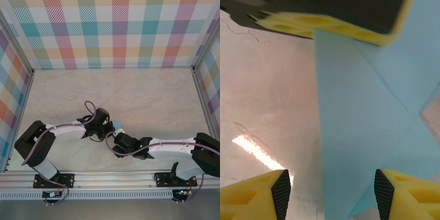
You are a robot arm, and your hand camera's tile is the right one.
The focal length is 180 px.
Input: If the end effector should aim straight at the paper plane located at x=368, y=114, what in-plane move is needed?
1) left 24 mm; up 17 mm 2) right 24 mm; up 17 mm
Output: 2) right 24 mm; up 17 mm
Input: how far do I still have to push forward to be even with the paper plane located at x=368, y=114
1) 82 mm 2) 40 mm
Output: 2) 40 mm
